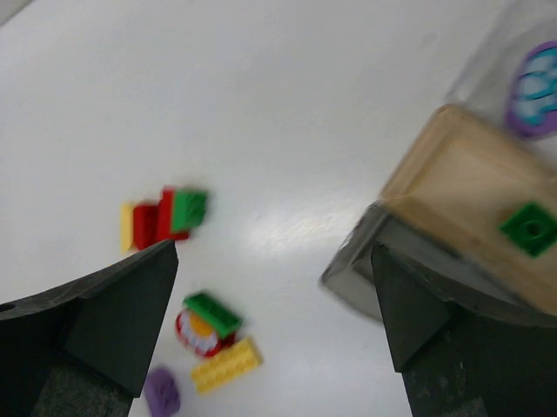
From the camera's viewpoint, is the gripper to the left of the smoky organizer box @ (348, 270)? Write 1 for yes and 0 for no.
1
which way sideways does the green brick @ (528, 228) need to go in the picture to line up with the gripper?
Left.
